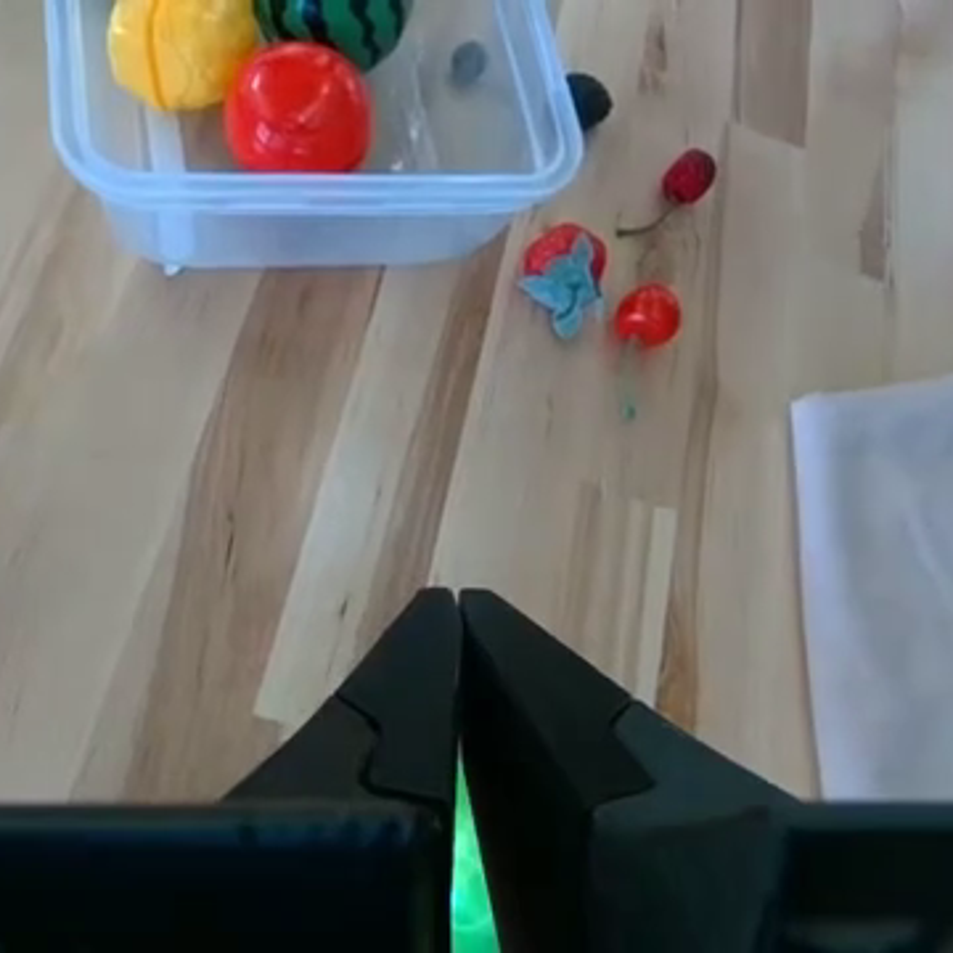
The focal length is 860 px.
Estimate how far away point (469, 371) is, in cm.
32.2
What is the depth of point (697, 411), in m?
0.339
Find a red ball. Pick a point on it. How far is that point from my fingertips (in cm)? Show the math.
Where the fingertips would meet: pixel (473, 633), depth ~ 11.0 cm
Red ball: pixel (295, 109), depth ~ 29.9 cm
Forward = object depth - fingertip depth = 29.9 - 11.0 = 18.9 cm
Right of the fingertips ~ -4.5 cm
Down from the fingertips ~ -15.0 cm
Straight-line distance = sqrt(forward**2 + right**2 + down**2) = sqrt(18.9**2 + (-4.5)**2 + (-15.0)**2) = 24.5 cm
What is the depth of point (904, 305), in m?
0.386
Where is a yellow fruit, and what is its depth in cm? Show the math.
Position in the image: (183, 41)
Opposite edges: (109, 55), (250, 55)
Size in pixels = 250 - 109 = 141 px
Actual size ~ 5.0 cm
Depth = focal length * actual size / size in pixels = 860 * 5.0 / 141 = 30.5 cm
